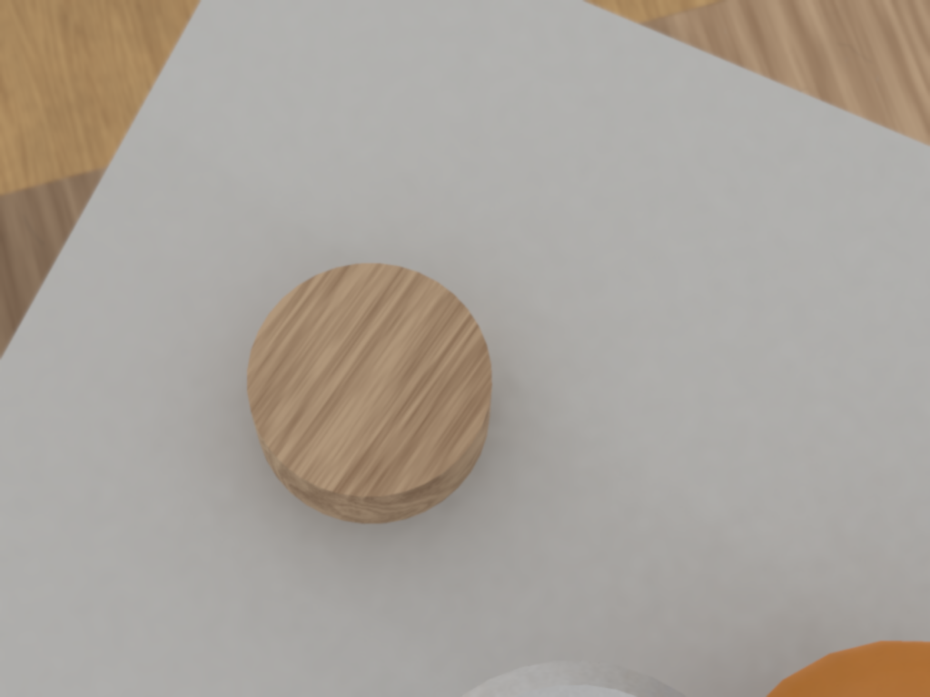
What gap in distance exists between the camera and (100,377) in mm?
457

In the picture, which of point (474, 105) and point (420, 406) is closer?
point (420, 406)

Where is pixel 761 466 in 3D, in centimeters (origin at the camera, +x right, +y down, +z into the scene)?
(6.0, 2.4, 45.3)

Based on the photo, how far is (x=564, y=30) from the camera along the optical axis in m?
0.483

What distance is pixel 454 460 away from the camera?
1.411 feet

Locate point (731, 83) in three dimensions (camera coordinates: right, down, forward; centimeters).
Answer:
(5.7, -5.6, 47.9)

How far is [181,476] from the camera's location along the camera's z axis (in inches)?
17.76

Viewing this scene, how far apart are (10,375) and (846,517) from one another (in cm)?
17.1

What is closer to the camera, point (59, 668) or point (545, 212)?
point (59, 668)

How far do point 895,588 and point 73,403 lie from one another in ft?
0.553

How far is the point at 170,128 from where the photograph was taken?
47.5 centimetres

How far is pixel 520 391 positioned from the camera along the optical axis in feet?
1.500

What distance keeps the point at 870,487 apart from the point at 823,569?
20mm

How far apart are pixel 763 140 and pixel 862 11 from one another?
2.479 feet

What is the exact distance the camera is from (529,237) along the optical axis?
18.42 inches

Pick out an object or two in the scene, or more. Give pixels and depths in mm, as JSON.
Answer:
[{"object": "cylinder", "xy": [371, 392], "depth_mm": 434}]

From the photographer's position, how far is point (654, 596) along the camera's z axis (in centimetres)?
44.4
